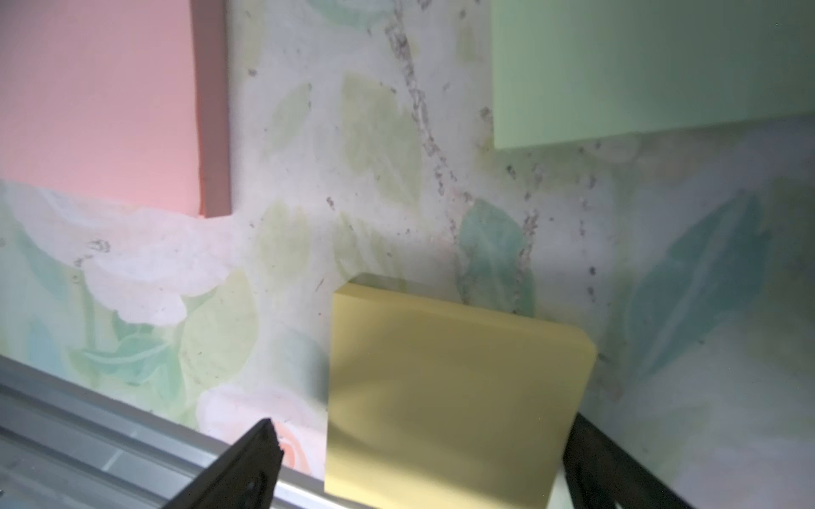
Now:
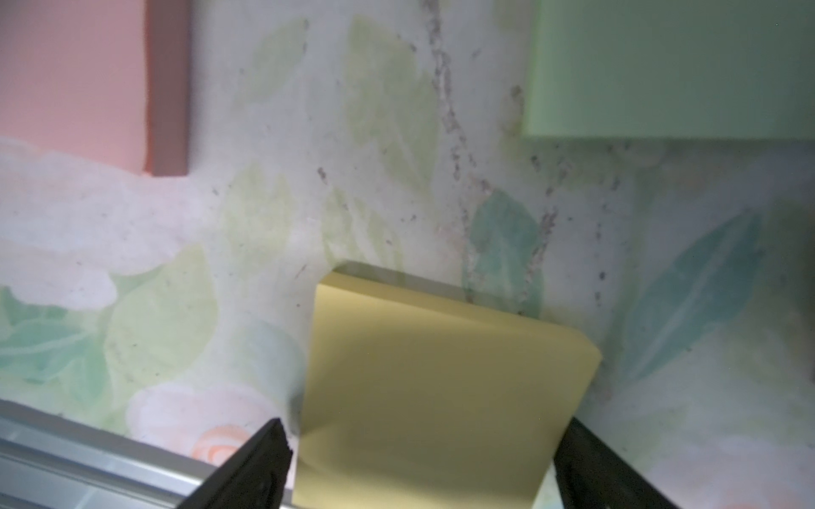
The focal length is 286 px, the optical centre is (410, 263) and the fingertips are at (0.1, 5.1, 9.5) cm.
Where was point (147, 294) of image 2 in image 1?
[207, 310]
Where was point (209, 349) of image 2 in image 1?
[253, 355]
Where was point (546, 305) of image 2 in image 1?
[539, 302]
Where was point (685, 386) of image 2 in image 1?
[703, 381]
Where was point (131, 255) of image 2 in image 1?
[195, 280]
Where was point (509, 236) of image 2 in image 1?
[495, 241]
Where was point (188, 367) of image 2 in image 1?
[239, 370]
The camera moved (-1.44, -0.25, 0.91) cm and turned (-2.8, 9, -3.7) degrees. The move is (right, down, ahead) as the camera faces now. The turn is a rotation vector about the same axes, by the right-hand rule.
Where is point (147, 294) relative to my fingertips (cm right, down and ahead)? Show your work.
In image 1: (207, 310)
Lens distortion: small
With the camera's turn undone = (207, 310) rotated by (2.8, -9, 3.7) degrees = (129, 285)
Disparity in x = 129 − 147 = -18 px
Pixels from centre = 129 − 410 = -281 px
Depth = (focal length × move right − pixels from centre × move ahead) / disparity = (286 × (-1.44) − (-281) × 0.91) / (-18) = (-411.84 − (-255.71)) / (-18) = -156.13 / (-18) = 8.7 cm
Right of the camera = (x − centre x) × depth / focal length = (147 − 410) × 8.7 / 286 = -8.0 cm
Down from the camera = (y − centre y) × depth / focal length = (294 − 263) × 8.7 / 286 = 0.9 cm
Offset = (right, down, depth) − fingertips = (-8.0, 0.9, 8.7) − (0.1, 5.1, 9.5) = (-8.1, -4.2, -0.8) cm
Between the fingers? no
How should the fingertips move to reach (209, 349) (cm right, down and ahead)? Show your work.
In image 1: (253, 355)
Lens distortion: small
With the camera's turn undone = (253, 355) rotated by (2.8, -9, 3.7) degrees = (185, 336)
Disparity in x = 185 − 209 = -24 px
Pixels from centre = 185 − 410 = -225 px
Depth = (focal length × move right − pixels from centre × move ahead) / disparity = (286 × (-1.44) − (-225) × 0.91) / (-24) = (-411.84 − (-204.75)) / (-24) = -207.09 / (-24) = 8.6 cm
Right of the camera ≈ -6.1 cm
Down from the camera ≈ 2.4 cm
Offset = (right, down, depth) − fingertips = (-6.1, 2.4, 8.6) − (0.1, 5.1, 9.5) = (-6.2, -2.7, -0.9) cm
Between the fingers? no
